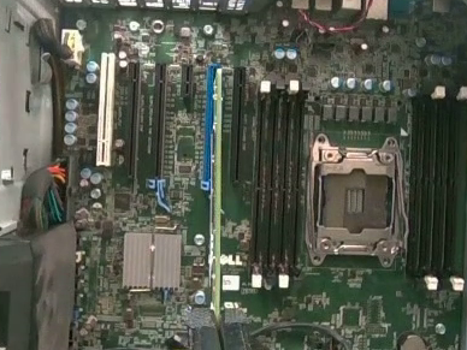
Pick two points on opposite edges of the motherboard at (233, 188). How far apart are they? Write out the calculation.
Physical span ≈ 30.3 cm
Endpoints: (70, 188), (457, 188)
Span in the image = 457 - 70 = 387 px
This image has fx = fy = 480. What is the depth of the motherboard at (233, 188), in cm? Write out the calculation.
Depth = focal length × physical span / span in the image = 480 × 30.3 / 387 = 37.6 cm
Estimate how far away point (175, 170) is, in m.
0.372
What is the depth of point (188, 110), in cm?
37.3
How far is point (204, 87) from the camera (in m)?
0.373
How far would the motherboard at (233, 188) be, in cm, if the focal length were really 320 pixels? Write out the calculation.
Depth = focal length × physical span / span in the image = 320 × 30.3 / 387 = 25.1 cm
